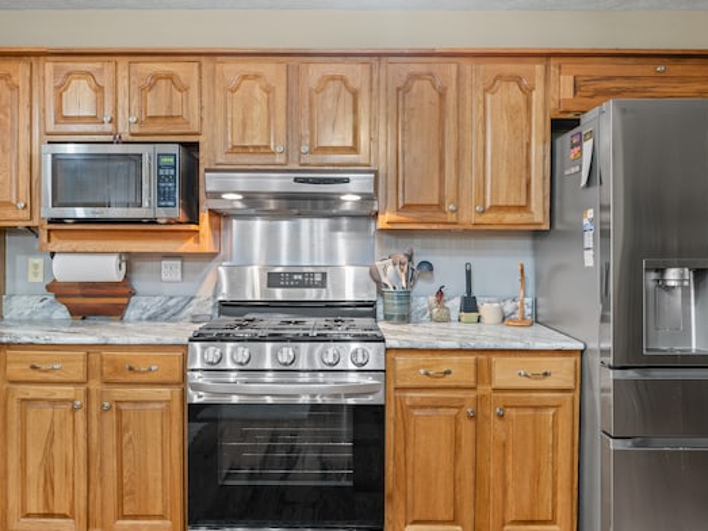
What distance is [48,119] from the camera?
2580 millimetres

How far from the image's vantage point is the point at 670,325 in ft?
6.95

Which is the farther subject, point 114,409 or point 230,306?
point 230,306

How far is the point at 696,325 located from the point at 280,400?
156 cm

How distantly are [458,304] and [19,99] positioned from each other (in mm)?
2303

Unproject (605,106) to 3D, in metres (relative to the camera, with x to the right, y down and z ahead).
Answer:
(0.90, -0.57, 2.09)

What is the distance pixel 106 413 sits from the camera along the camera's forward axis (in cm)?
232

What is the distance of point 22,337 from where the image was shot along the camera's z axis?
231cm

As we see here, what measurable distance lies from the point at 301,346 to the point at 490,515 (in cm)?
102

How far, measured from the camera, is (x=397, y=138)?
8.66 feet

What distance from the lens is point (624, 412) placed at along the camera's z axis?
209 cm

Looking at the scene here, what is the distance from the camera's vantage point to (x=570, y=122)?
2773 mm

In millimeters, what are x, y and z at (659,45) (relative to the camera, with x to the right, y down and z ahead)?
(1546, -1114, 2958)

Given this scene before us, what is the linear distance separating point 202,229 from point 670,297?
6.39ft

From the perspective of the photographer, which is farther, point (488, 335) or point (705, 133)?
point (488, 335)

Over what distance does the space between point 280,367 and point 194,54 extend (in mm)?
1458

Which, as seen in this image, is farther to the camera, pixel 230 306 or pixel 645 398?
pixel 230 306

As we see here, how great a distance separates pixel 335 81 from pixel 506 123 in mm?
805

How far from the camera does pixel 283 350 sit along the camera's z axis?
2302mm

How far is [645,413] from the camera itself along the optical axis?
2092mm

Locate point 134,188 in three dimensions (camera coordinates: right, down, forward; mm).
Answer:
(-971, -338, 2514)
